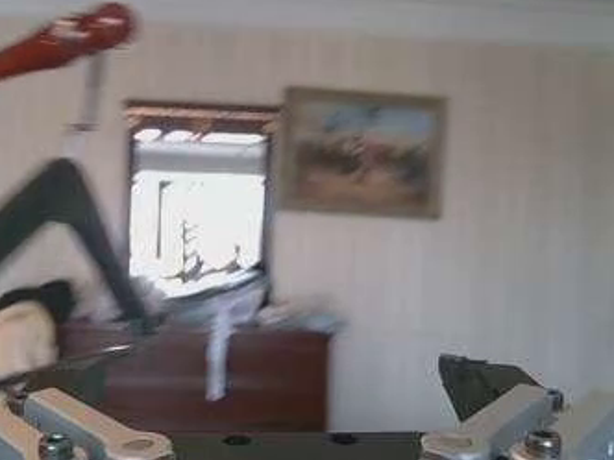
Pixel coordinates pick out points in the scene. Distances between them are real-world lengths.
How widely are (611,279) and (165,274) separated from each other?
223.1 centimetres

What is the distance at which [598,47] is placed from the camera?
12.594 ft

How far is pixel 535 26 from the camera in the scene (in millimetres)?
3792

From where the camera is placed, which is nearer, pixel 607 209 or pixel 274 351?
pixel 274 351

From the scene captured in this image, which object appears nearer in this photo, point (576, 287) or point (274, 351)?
point (274, 351)

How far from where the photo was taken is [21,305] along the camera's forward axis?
2795mm

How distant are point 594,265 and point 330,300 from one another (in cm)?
135.4

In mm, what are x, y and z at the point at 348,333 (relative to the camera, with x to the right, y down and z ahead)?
(199, 506, 3634)

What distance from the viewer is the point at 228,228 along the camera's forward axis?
351.6 cm

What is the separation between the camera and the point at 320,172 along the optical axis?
361.3 cm

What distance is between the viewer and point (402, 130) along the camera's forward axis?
144.72 inches

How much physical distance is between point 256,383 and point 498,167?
166.0cm

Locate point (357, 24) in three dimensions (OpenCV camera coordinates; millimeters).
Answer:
(252, -1031, 3664)

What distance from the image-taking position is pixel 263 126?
3.531m

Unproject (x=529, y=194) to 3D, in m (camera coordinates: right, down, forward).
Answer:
(1.112, -0.179, 3.779)

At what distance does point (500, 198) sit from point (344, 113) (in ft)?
2.922

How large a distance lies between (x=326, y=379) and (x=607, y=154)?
190.4 cm

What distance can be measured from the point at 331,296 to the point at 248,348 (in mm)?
684

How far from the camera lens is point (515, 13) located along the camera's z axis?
377.7 centimetres

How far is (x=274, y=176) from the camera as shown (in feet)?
11.716
